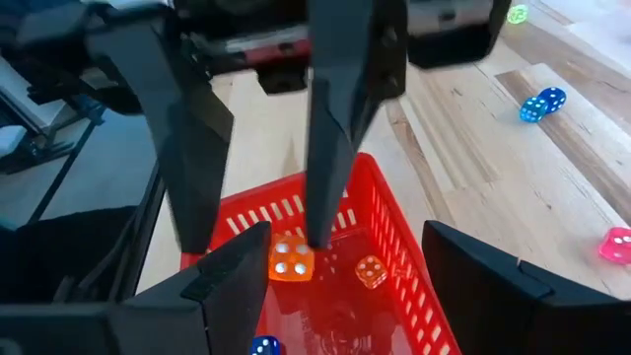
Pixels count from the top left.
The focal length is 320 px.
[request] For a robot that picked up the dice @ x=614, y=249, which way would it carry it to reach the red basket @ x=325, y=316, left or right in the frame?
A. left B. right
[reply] A
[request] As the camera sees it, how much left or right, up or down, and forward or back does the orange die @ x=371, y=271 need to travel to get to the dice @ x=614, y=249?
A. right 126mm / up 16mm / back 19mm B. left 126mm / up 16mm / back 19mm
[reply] A
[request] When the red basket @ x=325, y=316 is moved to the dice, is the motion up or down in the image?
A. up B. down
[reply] A
